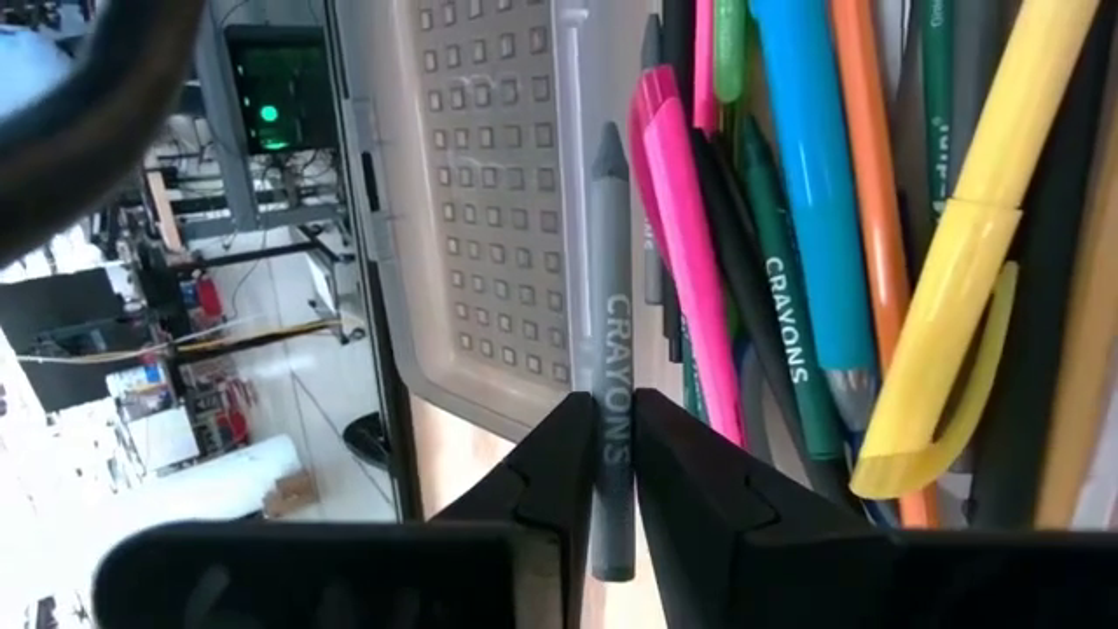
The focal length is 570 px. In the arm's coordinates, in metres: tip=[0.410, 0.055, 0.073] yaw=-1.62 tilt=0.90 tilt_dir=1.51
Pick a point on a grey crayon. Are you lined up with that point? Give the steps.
Grey crayon: at (610, 420)
Spot straight below the gripper: (775, 349)
Offset right in the image ≈ 0.006 m (measured parallel to the ground, though from here the point appears left of the landing spot)
Offset up in the image ≈ 0.004 m
Image right, in the arm's axes = (cos(yaw), sin(yaw)) = (cos(-1.62), sin(-1.62)) = (-0.049, -0.999)
Image up, in the arm's axes = (-sin(yaw), cos(yaw)) = (0.999, -0.049)
Move = offset right × image right + offset up × image up = 0.006 × (-0.049, -0.999) + 0.004 × (0.999, -0.049) = (0.004, -0.006) m
Goal = tip + move = (0.410, 0.055) + (0.004, -0.006) = (0.414, 0.049) m
Length of the move = √(0.004² + (-0.006)²) = 0.007 m
Lined up (within 0.02 m)? 0.007 < 0.02, so yes
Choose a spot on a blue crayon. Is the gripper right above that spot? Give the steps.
Blue crayon: at (807, 175)
Spot straight below the gripper: (775, 349)
Offset right in the image ≈ 0.004 m
Offset up in the image ≈ 0.043 m
Image right, in the arm's axes = (cos(yaw), sin(yaw)) = (cos(-1.62), sin(-1.62)) = (-0.049, -0.999)
Image up, in the arm's axes = (-sin(yaw), cos(yaw)) = (0.999, -0.049)
Move = offset right × image right + offset up × image up = 0.004 × (-0.049, -0.999) + 0.043 × (0.999, -0.049) = (0.043, -0.006) m
Goal = tip + move = (0.410, 0.055) + (0.043, -0.006) = (0.453, 0.049) m
Length of the move = √(0.043² + (-0.006)²) = 0.043 m
Lined up (within 0.02 m)? 0.043 ≥ 0.02, so no
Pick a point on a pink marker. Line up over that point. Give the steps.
Pink marker: at (690, 262)
Spot straight below the gripper: (775, 349)
Offset right in the image ≈ -0.023 m
Offset up in the image ≈ 0.019 m
Image right, in the arm's axes = (cos(yaw), sin(yaw)) = (cos(-1.62), sin(-1.62)) = (-0.049, -0.999)
Image up, in the arm's axes = (-sin(yaw), cos(yaw)) = (0.999, -0.049)
Move = offset right × image right + offset up × image up = -0.023 × (-0.049, -0.999) + 0.019 × (0.999, -0.049) = (0.020, 0.022) m
Goal = tip + move = (0.410, 0.055) + (0.020, 0.022) = (0.430, 0.077) m
Length of the move = √(0.020² + 0.022²) = 0.030 m
Lined up before moving (within 0.02 m)? 0.030 ≥ 0.02, so no
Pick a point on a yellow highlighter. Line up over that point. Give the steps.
Yellow highlighter: at (952, 262)
Spot straight below the gripper: (775, 349)
Offset right in the image ≈ 0.037 m
Offset up in the image ≈ 0.030 m
Image right, in the arm's axes = (cos(yaw), sin(yaw)) = (cos(-1.62), sin(-1.62)) = (-0.049, -0.999)
Image up, in the arm's axes = (-sin(yaw), cos(yaw)) = (0.999, -0.049)
Move = offset right × image right + offset up × image up = 0.037 × (-0.049, -0.999) + 0.030 × (0.999, -0.049) = (0.028, -0.038) m
Goal = tip + move = (0.410, 0.055) + (0.028, -0.038) = (0.438, 0.017) m
Length of the move = √(0.028² + (-0.038)²) = 0.047 m
Lined up before moving (within 0.02 m)? 0.047 ≥ 0.02, so no
